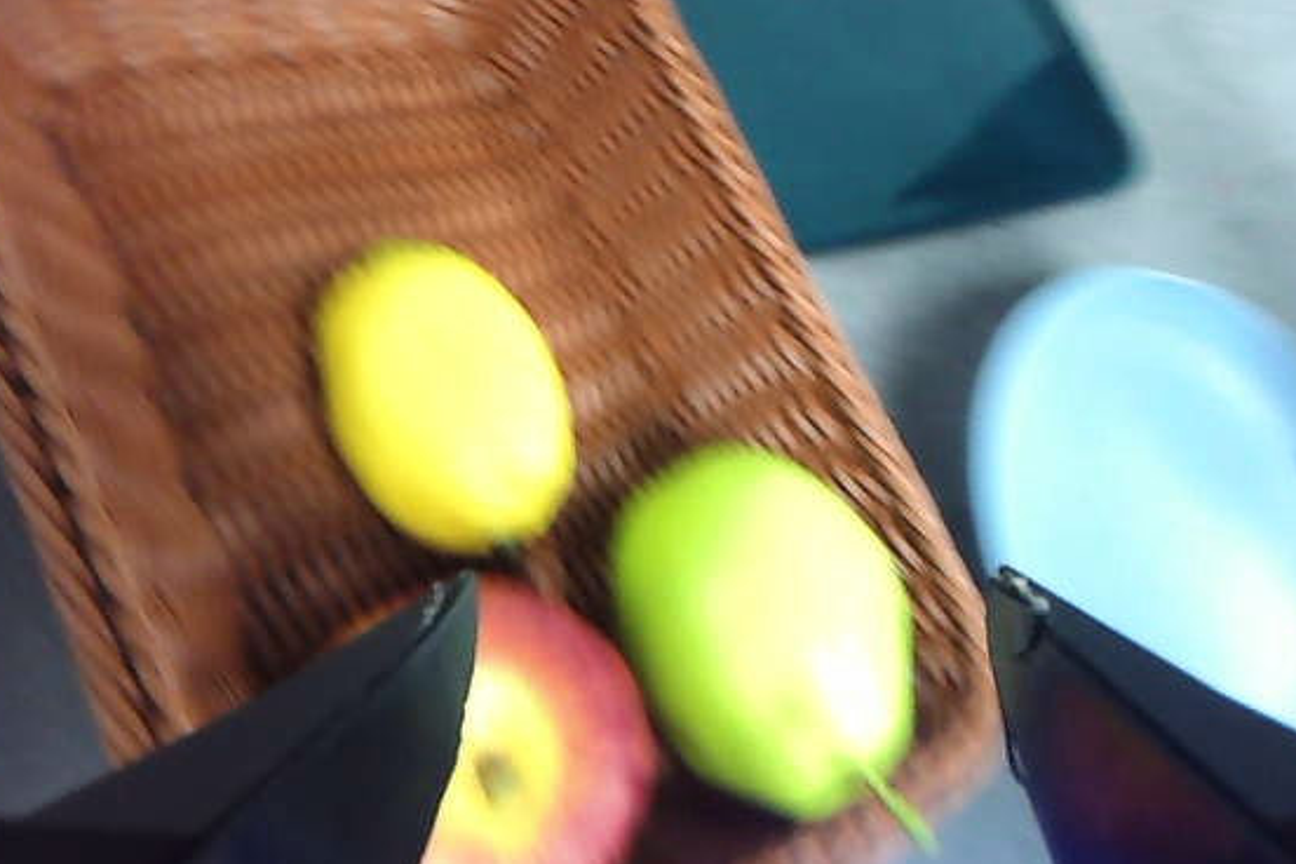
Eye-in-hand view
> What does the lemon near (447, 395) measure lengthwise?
7.8 cm
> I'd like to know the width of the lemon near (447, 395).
5.5 cm
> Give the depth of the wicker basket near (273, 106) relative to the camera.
30.8 cm
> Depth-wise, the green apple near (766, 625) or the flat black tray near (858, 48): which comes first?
the green apple
